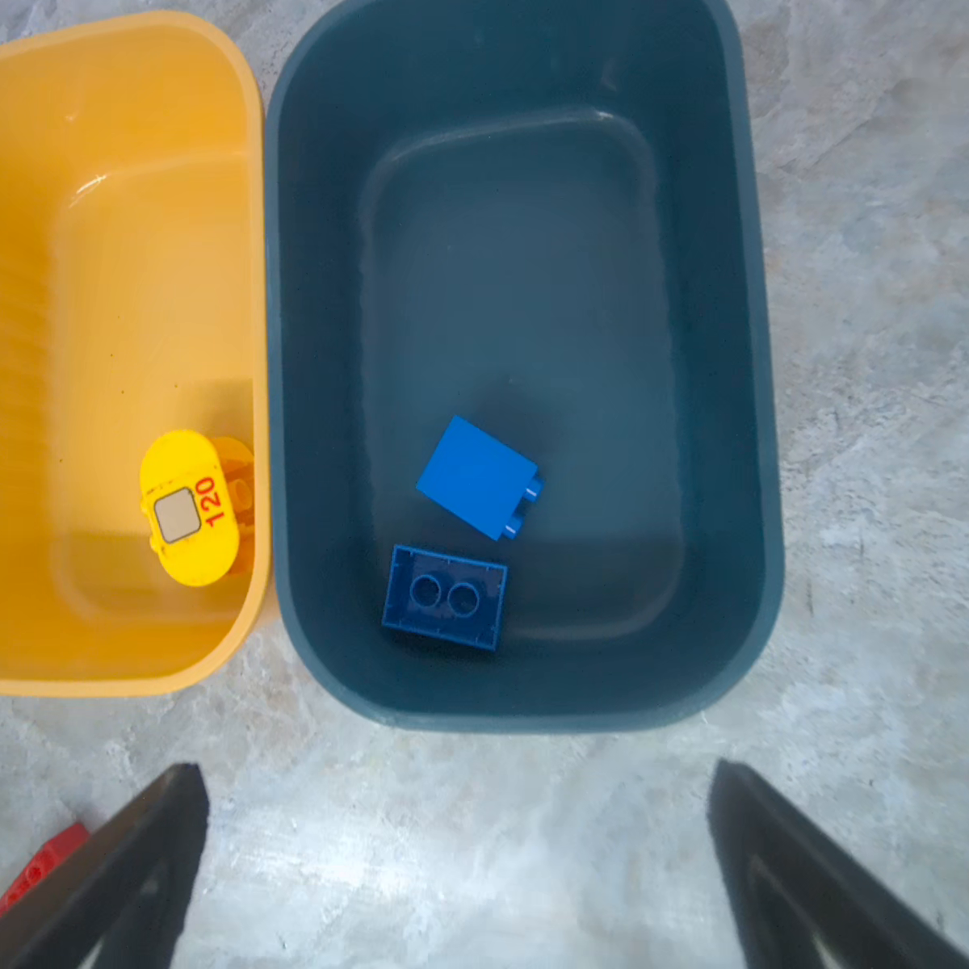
Say which is more distant from the camera: the blue brick at <431, 607> or the yellow container at <81, 308>. -> The yellow container
What's the physical length of the blue brick at <431, 607>? -> 47 mm
Looking at this photo, what's the depth of the rounded yellow lego at <195, 472>? -> 230 mm
